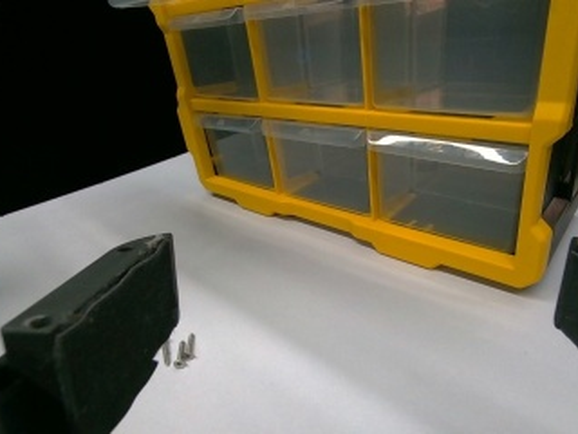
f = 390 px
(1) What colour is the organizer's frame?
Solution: Yellow
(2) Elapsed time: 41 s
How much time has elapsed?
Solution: 41 seconds
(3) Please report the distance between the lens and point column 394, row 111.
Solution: around 280 millimeters
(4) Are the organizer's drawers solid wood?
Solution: No, they're clear plastic
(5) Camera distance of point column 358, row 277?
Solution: around 308 millimeters
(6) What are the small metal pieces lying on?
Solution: A plain white surface
